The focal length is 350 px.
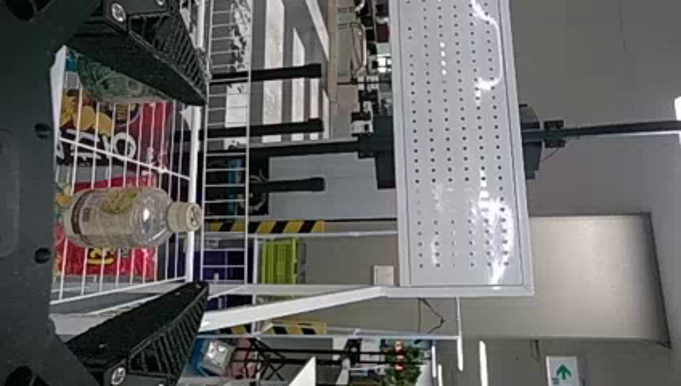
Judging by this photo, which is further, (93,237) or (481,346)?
(481,346)

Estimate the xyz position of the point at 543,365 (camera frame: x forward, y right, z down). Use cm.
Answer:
(283.0, 162.1, 142.7)

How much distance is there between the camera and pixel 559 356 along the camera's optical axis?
2703 millimetres

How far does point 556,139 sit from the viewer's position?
138.4cm

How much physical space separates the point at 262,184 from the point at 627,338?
7.001ft

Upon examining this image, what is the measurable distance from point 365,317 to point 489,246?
174.0cm

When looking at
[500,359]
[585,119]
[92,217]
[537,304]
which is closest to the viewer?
[92,217]

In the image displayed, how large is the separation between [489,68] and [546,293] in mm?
1865

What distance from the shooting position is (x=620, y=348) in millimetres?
2237

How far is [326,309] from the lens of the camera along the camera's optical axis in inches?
85.00

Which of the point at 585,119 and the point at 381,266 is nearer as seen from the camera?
the point at 381,266

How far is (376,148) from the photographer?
148.8 cm

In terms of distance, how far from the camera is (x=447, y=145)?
1.773 ft

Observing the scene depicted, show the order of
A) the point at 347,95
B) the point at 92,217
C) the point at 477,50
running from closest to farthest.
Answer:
the point at 92,217 < the point at 477,50 < the point at 347,95

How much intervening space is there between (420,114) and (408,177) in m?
0.102

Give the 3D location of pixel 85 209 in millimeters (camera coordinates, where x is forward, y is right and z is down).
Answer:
(347, -261, 18)

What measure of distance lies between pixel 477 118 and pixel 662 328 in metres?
2.158

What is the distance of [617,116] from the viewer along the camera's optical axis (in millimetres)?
2310

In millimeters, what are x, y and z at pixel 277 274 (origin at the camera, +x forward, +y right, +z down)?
(1903, -375, 451)

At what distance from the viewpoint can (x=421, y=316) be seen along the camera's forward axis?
6.718ft

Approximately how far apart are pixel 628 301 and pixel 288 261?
6.181ft

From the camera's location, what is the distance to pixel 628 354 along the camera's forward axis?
2.150 m

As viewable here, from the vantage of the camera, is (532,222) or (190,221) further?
(532,222)
